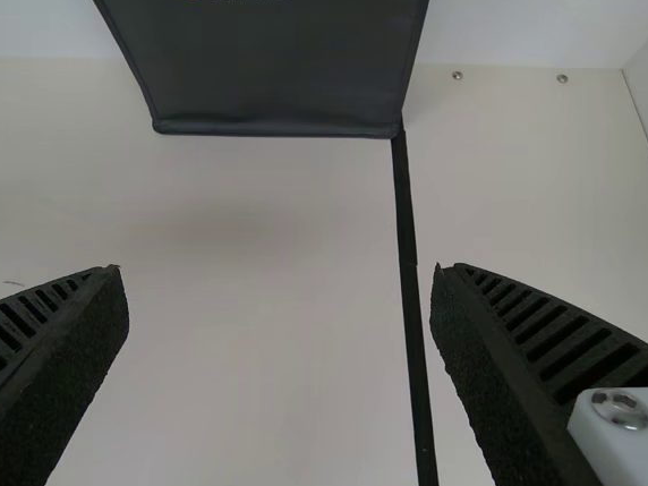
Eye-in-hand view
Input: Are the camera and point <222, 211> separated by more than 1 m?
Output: no
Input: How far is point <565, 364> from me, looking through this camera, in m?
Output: 0.078 m, roughly.
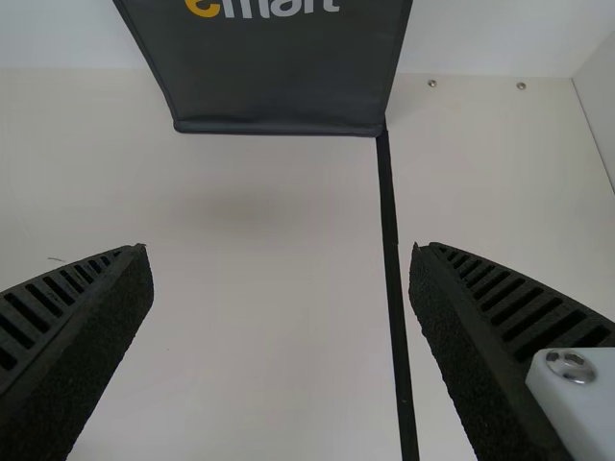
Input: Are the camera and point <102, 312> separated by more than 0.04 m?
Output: yes
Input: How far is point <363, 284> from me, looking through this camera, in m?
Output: 0.449 m, roughly.
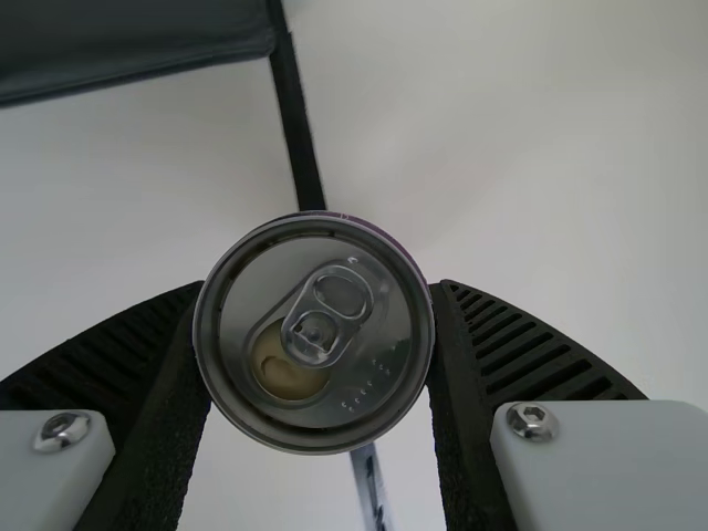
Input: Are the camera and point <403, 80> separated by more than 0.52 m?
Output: no
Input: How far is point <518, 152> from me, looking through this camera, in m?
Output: 0.300 m, roughly.
